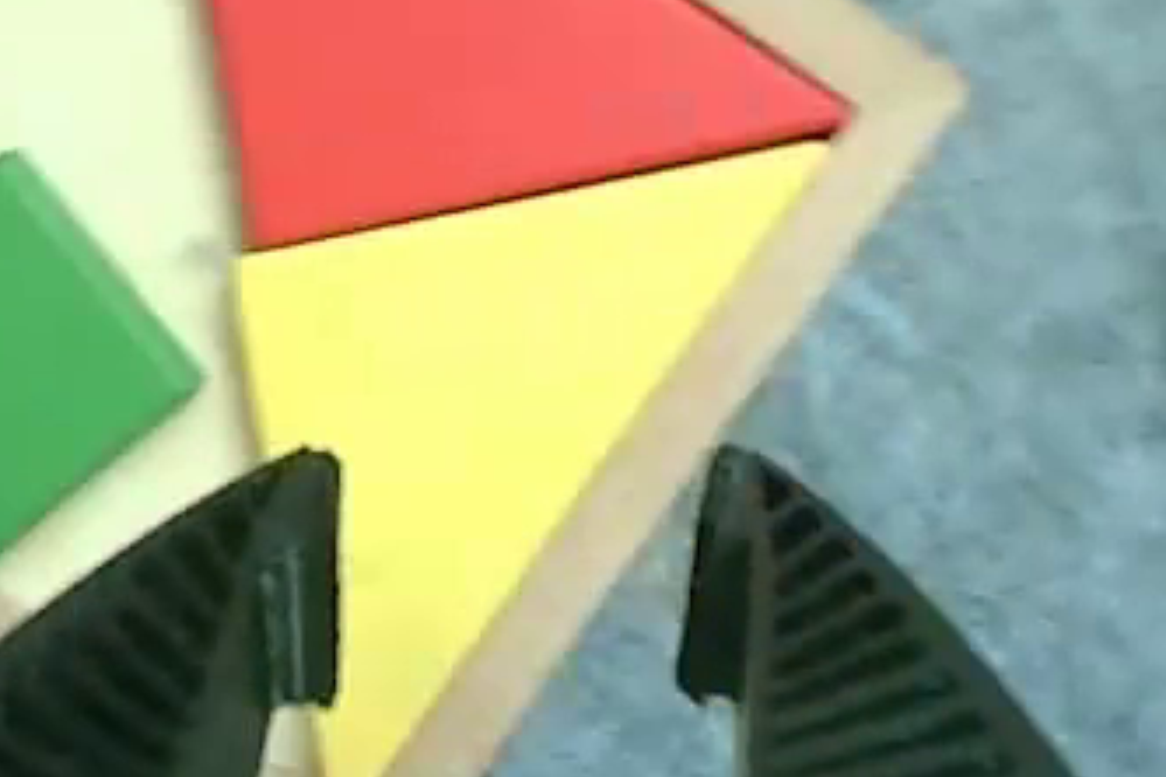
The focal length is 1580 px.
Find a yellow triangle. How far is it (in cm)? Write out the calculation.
Position in the image: (474, 351)
Endpoints: (260, 255), (582, 484)
Apparent size = √((582 − 260)² + (484 − 255)²) = 395 px
Actual size ≈ 4.4 cm
Depth = focal length × actual size ÷ apparent size = 1580 × 4.4 ÷ 395 = 17.6 cm
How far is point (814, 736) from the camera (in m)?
0.093
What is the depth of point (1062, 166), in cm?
18.5
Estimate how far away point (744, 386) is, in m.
0.177
